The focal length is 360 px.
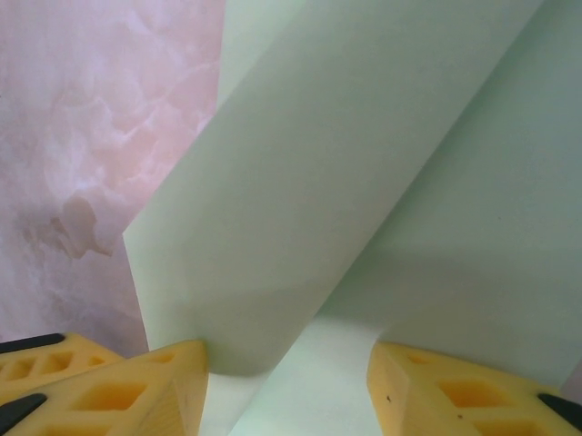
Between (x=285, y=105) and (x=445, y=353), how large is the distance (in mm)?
67

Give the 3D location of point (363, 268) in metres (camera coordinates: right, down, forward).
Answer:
(0.017, 0.011, 0.086)

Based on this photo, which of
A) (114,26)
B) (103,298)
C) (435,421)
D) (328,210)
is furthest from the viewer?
(103,298)

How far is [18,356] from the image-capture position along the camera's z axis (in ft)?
0.420

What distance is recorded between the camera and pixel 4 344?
0.135m

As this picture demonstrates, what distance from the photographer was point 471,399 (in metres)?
0.071

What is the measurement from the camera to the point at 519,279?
0.069 meters

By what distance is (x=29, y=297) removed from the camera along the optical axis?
20.3 cm

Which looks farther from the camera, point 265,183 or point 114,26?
point 114,26

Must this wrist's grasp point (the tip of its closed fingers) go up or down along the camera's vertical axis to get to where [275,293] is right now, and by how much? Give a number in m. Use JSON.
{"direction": "up", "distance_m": 0.018}

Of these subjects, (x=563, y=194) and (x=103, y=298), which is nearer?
(x=563, y=194)

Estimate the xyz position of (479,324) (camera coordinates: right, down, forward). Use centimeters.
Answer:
(4.0, 2.2, 7.5)

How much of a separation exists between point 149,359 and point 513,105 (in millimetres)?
89

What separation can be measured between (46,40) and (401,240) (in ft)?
0.466

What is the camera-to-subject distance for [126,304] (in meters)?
0.148

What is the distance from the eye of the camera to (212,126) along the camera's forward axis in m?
0.091

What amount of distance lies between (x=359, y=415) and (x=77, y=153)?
5.33 inches

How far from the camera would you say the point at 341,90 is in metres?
0.073

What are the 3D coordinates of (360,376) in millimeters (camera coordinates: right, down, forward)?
(18, 41, 95)

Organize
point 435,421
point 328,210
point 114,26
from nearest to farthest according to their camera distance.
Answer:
point 435,421 < point 328,210 < point 114,26

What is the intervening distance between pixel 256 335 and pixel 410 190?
0.053 m

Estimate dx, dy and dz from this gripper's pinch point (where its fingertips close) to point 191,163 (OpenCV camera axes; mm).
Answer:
(-28, -51, 4)

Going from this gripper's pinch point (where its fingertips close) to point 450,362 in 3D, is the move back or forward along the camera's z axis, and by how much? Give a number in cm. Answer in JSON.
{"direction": "back", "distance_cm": 1.8}

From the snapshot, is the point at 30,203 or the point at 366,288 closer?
the point at 366,288

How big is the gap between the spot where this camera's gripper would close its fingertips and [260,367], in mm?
11

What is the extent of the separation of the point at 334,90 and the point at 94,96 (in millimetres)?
93

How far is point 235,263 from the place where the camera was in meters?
0.089
